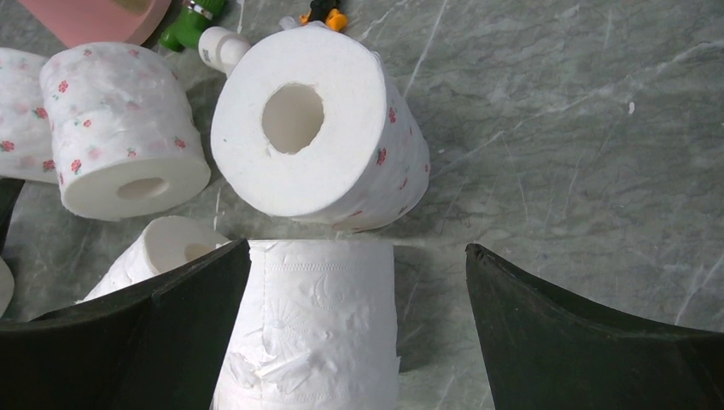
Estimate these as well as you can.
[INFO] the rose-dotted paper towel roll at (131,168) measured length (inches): 6.0
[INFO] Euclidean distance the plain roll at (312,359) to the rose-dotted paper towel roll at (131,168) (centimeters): 20.8
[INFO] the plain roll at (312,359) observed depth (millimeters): 193
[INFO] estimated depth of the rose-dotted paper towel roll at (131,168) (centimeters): 28.3
